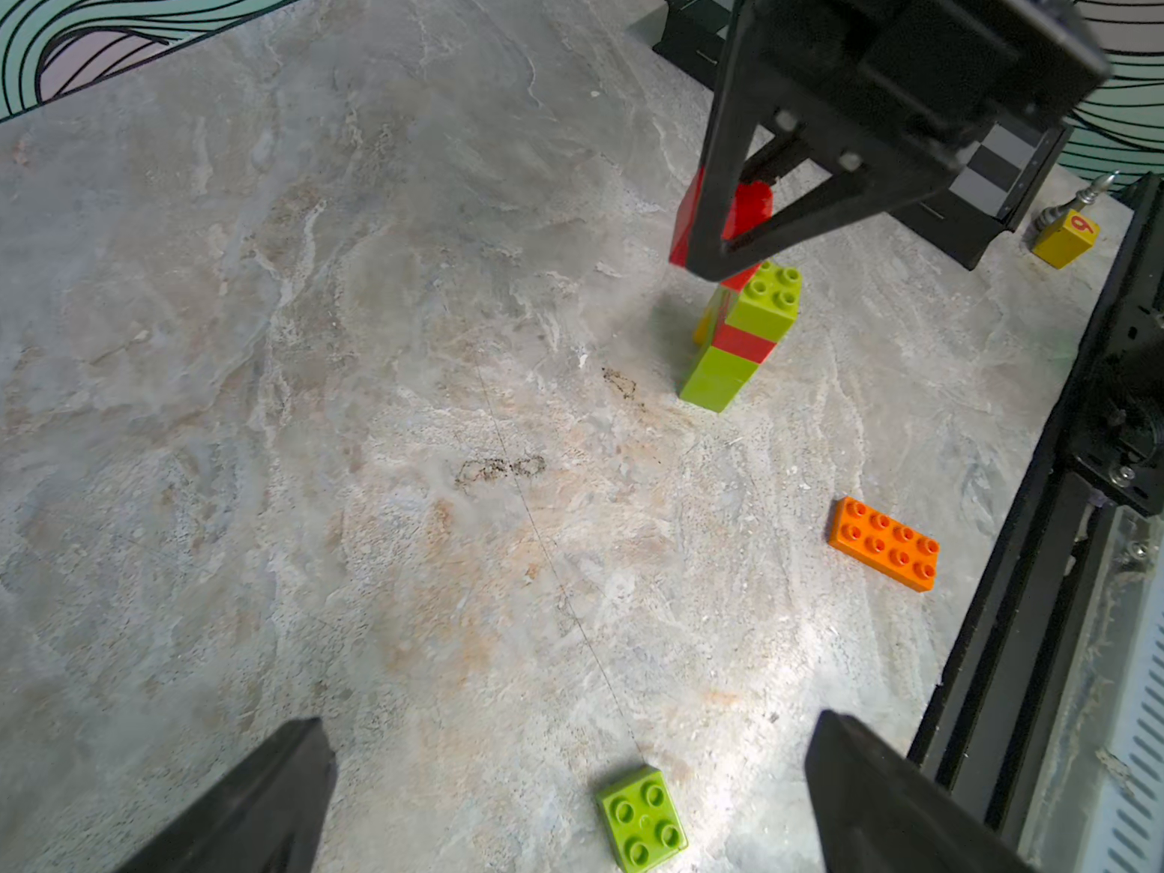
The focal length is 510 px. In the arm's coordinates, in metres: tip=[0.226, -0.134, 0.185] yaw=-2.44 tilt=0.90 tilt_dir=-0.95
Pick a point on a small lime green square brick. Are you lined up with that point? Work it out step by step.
Small lime green square brick: at (647, 835)
Where the gripper would land if lowered vertically: (529, 712)
Error right in the image ≈ 0.058 m
Error up in the image ≈ -0.050 m
Image right, in the arm's axes = (cos(yaw), sin(yaw)) = (cos(-2.44), sin(-2.44)) = (-0.764, -0.645)
Image up, in the arm's axes = (-sin(yaw), cos(yaw)) = (0.645, -0.764)
Move = error right × image right + error up × image up = 0.058 × (-0.764, -0.645) + (-0.050) × (0.645, -0.764) = (-0.077, 0.001) m
New position = tip + move = (0.226, -0.134) + (-0.077, 0.001) = (0.149, -0.133) m
Distance to move = √((-0.077)² + 0.001²) = 0.077 m
Lined up (within 0.02 m)? 0.077 ≥ 0.02, so no
